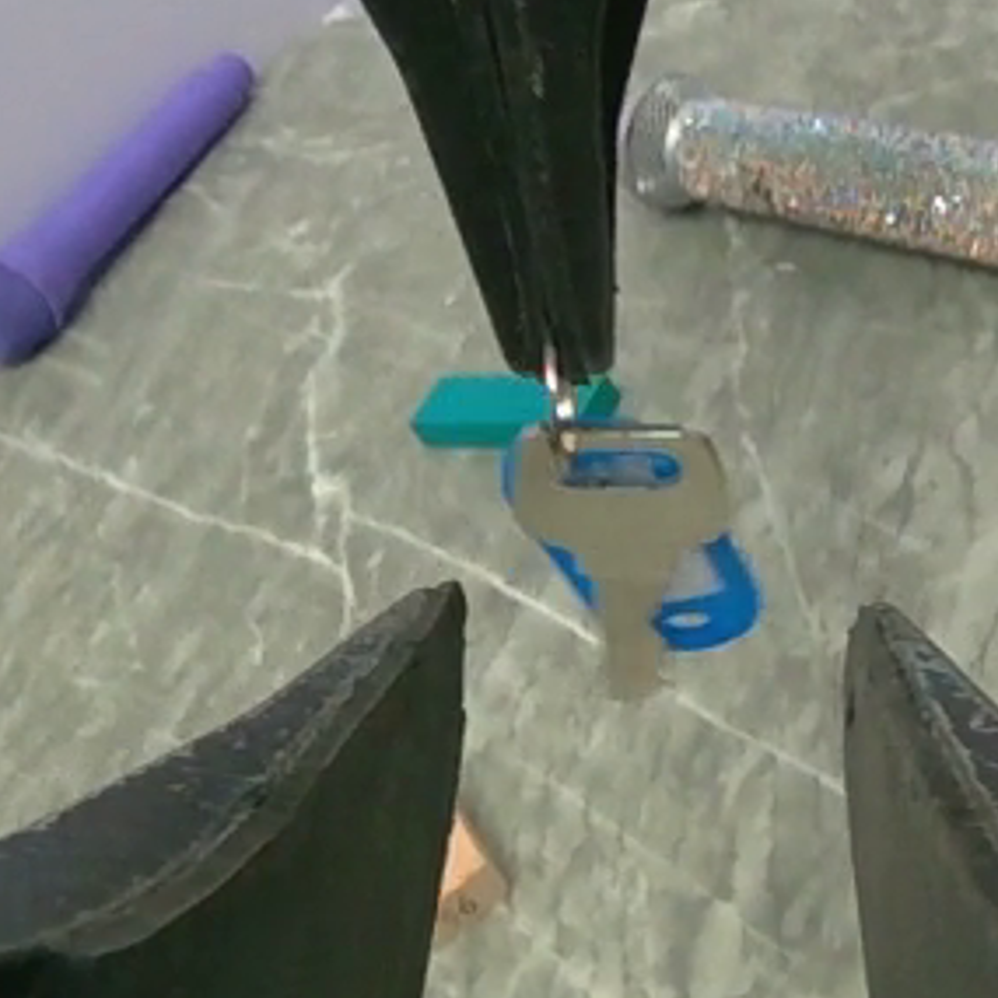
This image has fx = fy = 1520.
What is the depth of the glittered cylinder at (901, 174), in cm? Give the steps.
Real size ~ 3.8 cm
Edges: (887, 245), (910, 131)
Size in pixels = sqrt((910 - 887)**2 + (245 - 131)**2) = 116 px
Depth = focal length * real size / size in pixels = 1520 * 3.8 / 116 = 49.8 cm
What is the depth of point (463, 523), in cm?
51.3
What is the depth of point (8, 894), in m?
0.076
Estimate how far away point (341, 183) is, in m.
0.736
